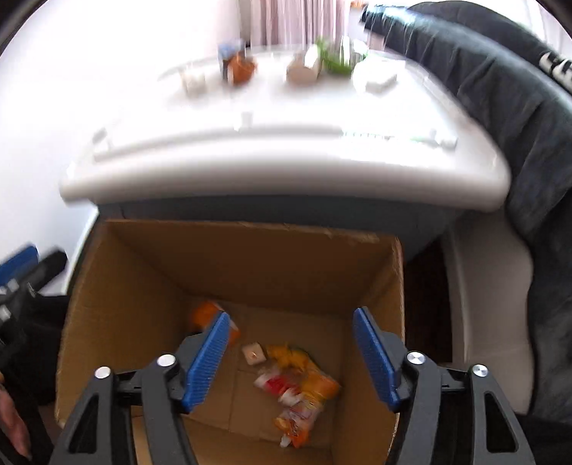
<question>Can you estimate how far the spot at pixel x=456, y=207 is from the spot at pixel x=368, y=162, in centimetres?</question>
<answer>10.4 cm</answer>
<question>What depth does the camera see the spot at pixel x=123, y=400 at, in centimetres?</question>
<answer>5.2 cm</answer>
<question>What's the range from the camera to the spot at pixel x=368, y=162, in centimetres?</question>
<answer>18.6 cm</answer>
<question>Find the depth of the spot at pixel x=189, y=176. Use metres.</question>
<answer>0.201 m</answer>
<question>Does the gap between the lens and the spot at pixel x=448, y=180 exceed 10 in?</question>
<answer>no</answer>
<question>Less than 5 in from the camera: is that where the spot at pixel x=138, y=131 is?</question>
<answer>no</answer>
